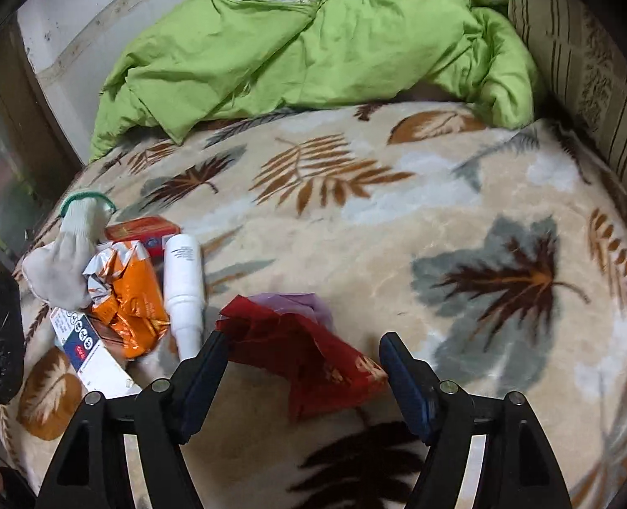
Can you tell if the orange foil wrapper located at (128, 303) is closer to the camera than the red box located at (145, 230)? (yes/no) Yes
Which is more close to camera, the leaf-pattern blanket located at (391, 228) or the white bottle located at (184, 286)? The white bottle sits closer.
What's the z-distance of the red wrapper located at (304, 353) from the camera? Estimated at 0.105 metres.
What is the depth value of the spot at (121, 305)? It's roughly 0.128 metres from the lens.
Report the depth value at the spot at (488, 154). Approximately 0.221 metres.
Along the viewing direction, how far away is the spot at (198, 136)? Its depth is about 0.384 metres.
